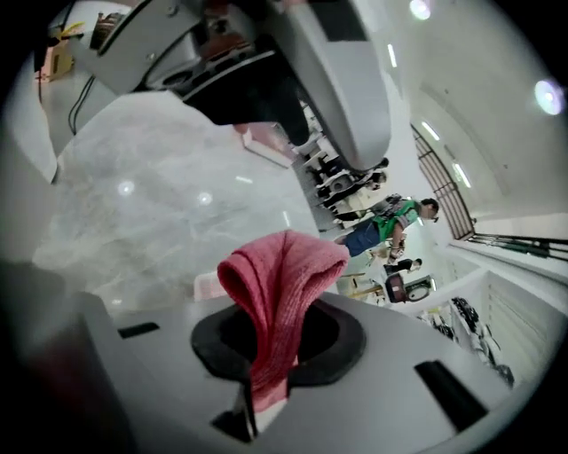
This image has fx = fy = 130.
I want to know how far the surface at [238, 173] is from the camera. 0.32 m
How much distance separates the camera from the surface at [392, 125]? 2.21 m
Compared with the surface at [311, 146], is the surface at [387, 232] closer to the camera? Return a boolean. True
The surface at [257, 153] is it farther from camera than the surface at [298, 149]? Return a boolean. False
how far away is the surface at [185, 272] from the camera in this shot 0.15 m
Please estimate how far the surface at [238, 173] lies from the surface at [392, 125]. 3.95 m
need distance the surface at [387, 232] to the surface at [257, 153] 1.49 m
